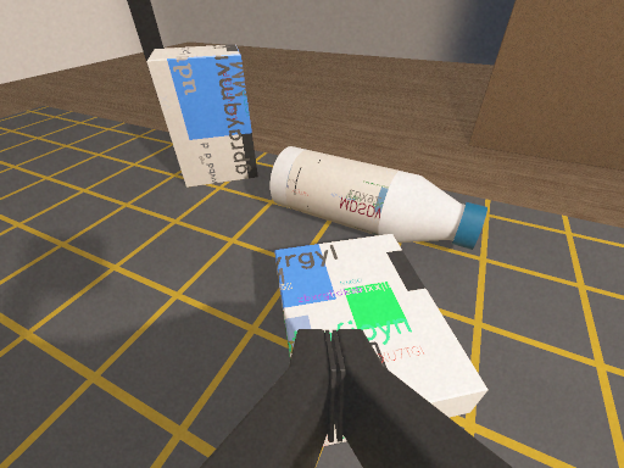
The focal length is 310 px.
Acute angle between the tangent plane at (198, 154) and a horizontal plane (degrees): 90 degrees
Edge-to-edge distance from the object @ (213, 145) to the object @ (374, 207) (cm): 5 cm
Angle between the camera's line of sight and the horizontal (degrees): 40 degrees
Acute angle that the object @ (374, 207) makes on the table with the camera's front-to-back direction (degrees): 61 degrees
